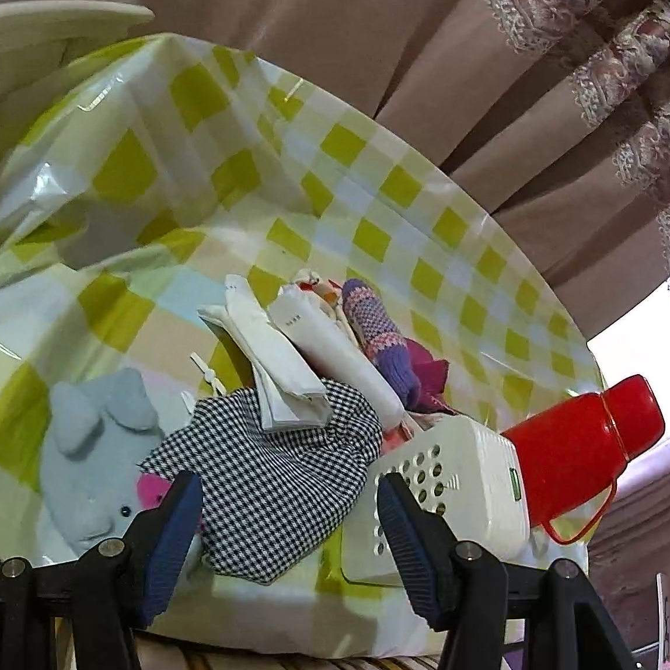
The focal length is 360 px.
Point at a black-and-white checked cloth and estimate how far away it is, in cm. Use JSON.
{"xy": [276, 491], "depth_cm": 18.8}
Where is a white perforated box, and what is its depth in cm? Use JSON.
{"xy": [461, 470], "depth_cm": 16.9}
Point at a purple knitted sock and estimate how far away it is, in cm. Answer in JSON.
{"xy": [380, 336], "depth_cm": 29.2}
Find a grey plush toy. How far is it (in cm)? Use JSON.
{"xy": [104, 421], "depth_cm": 17.6}
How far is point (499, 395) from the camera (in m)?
0.50
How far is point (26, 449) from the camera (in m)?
0.15
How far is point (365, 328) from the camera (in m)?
0.30
